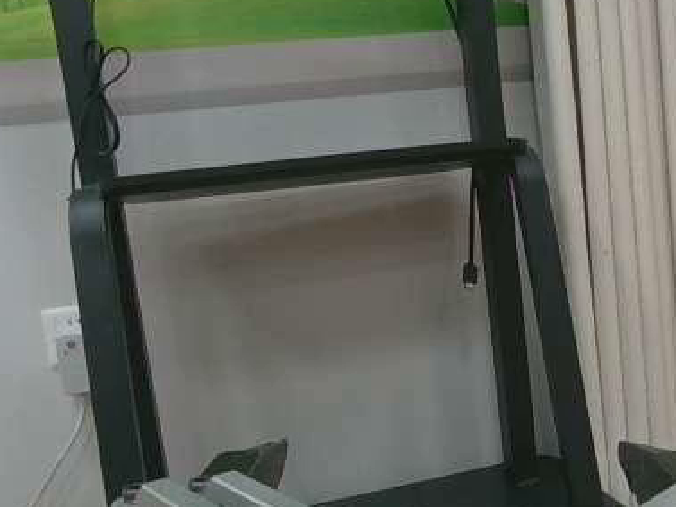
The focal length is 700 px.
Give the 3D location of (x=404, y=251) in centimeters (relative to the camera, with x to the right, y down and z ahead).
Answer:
(10.5, -0.2, 109.4)

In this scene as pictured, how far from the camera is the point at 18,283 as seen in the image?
1.031 meters

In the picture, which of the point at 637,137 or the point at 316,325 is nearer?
the point at 637,137

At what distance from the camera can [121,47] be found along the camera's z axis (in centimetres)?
101.7

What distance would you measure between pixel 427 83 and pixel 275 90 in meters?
0.230

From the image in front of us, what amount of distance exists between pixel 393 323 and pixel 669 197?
17.97 inches

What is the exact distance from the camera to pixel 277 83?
3.465 ft

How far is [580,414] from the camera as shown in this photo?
0.825m

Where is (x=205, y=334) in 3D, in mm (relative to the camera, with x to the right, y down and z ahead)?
(-194, 121, 1067)

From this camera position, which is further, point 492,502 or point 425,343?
point 425,343

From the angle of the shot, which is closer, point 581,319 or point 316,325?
point 581,319

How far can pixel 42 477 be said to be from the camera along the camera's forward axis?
1.047 metres

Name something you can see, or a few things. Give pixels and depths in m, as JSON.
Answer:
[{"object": "black TV stand", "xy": [303, 325], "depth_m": 1.083}]

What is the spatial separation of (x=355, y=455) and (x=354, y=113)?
0.533 meters

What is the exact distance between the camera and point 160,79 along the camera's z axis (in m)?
1.037

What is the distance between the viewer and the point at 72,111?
2.930 ft

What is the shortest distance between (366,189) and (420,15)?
0.902ft

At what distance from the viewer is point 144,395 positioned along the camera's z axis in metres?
0.917
